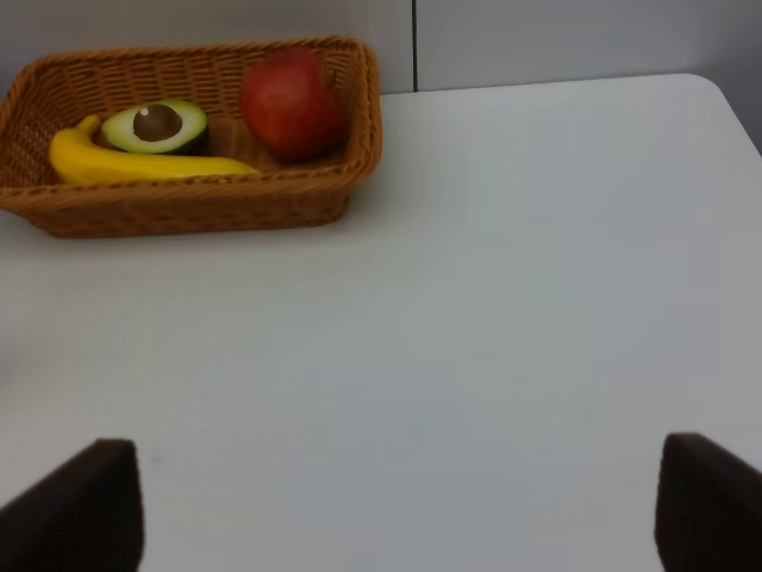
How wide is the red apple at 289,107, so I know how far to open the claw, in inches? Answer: ~2.6 inches
